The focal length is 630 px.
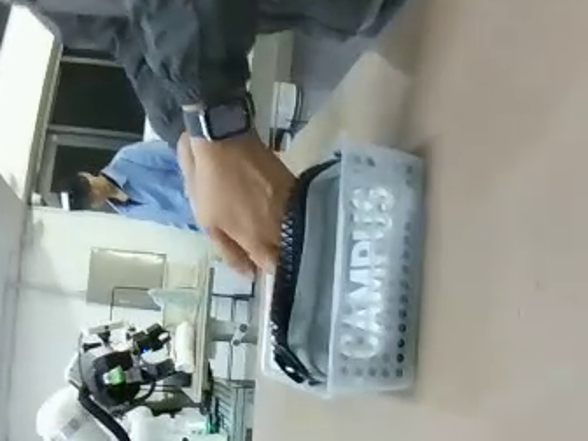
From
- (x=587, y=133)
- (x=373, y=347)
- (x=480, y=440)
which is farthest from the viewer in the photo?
(x=373, y=347)

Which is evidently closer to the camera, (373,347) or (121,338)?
(373,347)

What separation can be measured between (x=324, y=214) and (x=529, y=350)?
0.234m

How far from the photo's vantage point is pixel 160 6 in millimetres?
525

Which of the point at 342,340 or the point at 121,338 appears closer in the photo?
the point at 342,340

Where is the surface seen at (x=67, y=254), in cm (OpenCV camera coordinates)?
(-207.6, 27.7, 556.6)

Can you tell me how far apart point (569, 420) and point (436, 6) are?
376 millimetres

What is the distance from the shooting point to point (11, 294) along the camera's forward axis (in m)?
5.202

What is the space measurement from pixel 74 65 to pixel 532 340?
5835mm

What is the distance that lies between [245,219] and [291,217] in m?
0.070

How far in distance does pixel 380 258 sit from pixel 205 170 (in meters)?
0.187

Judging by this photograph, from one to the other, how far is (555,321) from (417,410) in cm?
18.5

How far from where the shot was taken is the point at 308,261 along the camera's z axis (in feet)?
1.729

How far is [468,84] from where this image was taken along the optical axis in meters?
0.456

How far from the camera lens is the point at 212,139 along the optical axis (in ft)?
1.873

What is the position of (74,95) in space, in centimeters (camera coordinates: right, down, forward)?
(-201.0, -117.9, 554.6)

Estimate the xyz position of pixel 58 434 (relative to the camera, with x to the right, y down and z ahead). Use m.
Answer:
(-0.434, 0.380, 1.055)

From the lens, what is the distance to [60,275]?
18.155ft

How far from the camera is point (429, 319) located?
1.555 ft

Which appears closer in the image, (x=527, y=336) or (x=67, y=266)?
(x=527, y=336)

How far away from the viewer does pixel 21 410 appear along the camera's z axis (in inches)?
203.39

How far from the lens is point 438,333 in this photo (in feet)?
1.501

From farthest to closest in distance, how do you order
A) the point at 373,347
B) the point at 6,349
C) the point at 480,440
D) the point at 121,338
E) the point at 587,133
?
the point at 6,349 > the point at 121,338 > the point at 373,347 > the point at 480,440 > the point at 587,133
